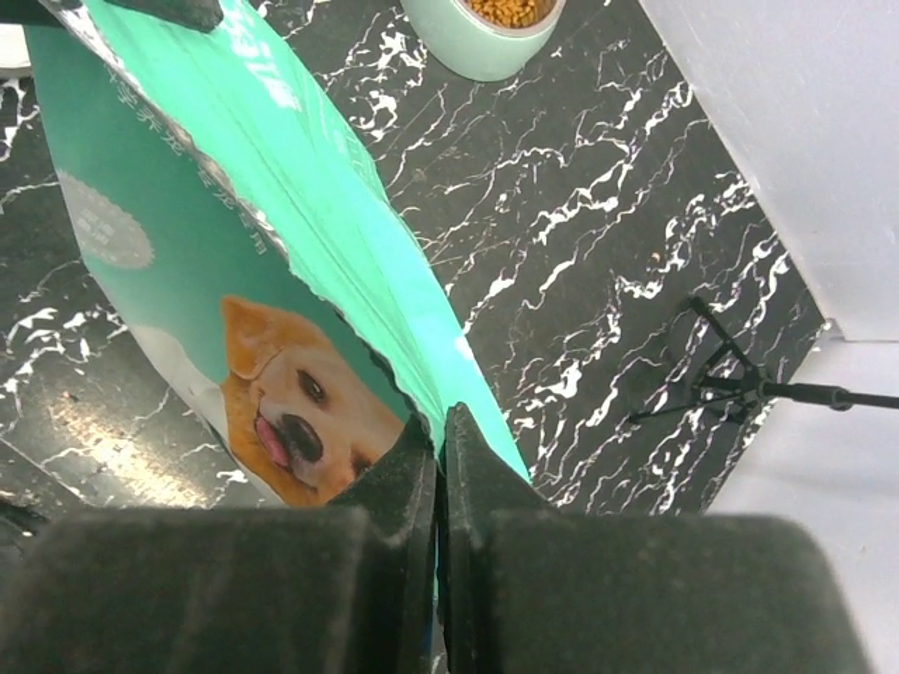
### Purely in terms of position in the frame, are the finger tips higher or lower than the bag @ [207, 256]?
Lower

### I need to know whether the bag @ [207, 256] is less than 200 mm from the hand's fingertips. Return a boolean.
True

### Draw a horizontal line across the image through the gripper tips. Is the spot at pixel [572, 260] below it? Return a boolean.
False

